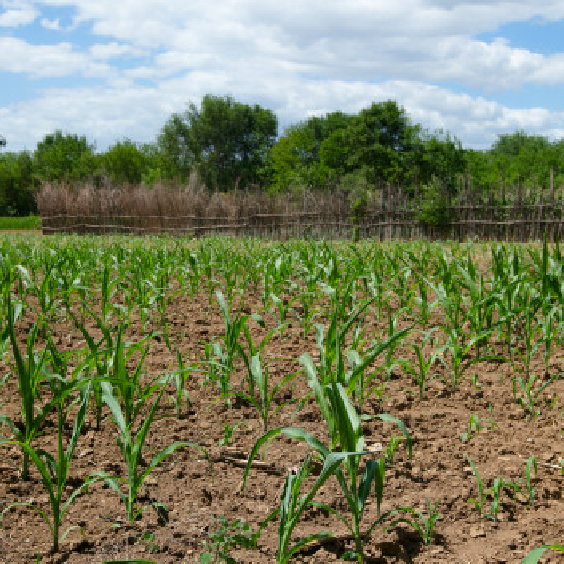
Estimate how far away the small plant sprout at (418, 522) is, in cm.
207.2
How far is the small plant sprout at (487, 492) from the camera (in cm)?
224.8
